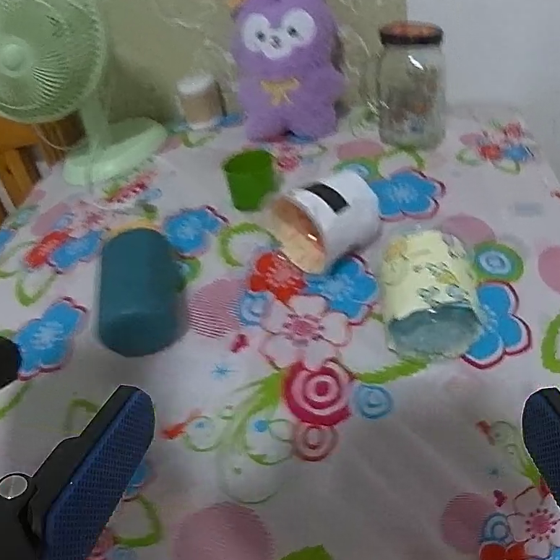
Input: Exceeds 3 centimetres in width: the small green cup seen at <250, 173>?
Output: Yes
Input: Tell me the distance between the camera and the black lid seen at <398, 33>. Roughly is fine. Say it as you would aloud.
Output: Forty-three centimetres
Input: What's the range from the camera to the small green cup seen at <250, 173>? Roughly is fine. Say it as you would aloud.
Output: Forty-two centimetres
